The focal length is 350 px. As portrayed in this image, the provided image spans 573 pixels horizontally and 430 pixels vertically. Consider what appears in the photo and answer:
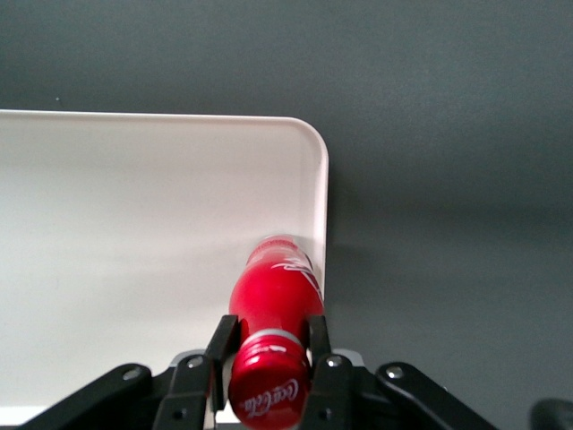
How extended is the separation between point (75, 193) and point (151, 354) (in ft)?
0.481

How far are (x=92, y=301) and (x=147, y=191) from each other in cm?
10.3

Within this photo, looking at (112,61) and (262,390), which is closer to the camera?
(262,390)

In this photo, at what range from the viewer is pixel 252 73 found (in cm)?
27.4

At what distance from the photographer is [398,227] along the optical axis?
29.5 centimetres

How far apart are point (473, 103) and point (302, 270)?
0.227 meters

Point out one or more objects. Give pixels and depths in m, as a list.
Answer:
- bottle [276,292]: 0.144 m
- tray [134,215]: 0.279 m

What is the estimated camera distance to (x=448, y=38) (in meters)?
0.282

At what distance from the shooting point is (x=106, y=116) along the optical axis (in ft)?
0.878

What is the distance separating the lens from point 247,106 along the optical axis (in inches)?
10.89

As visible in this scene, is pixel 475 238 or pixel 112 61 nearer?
pixel 112 61

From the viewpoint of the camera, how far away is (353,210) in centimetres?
29.1

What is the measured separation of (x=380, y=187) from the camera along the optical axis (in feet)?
0.952

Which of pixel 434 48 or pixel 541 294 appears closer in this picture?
pixel 434 48

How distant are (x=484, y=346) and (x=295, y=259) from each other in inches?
9.34

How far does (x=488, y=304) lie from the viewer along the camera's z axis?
30.8 centimetres

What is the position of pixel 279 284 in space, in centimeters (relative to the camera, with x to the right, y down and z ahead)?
(-0.5, 3.0, 14.9)

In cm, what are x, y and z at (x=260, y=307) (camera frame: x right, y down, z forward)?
(-1.2, 3.6, 13.6)
